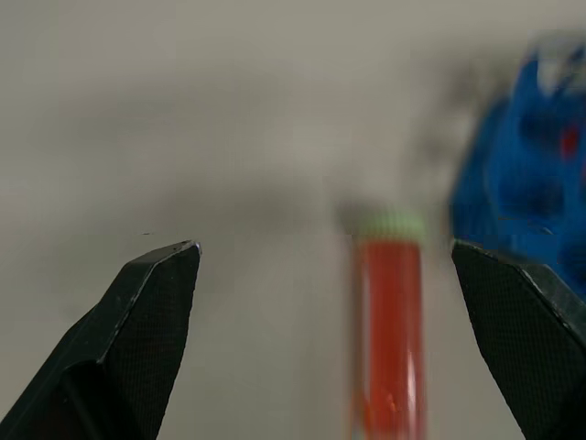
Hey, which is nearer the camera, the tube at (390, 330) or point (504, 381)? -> Point (504, 381).
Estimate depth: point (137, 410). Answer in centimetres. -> 6.4 centimeters.
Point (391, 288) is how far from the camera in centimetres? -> 18.1 centimeters.
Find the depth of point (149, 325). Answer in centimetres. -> 6.9 centimeters.
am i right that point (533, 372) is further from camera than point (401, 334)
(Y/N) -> N.
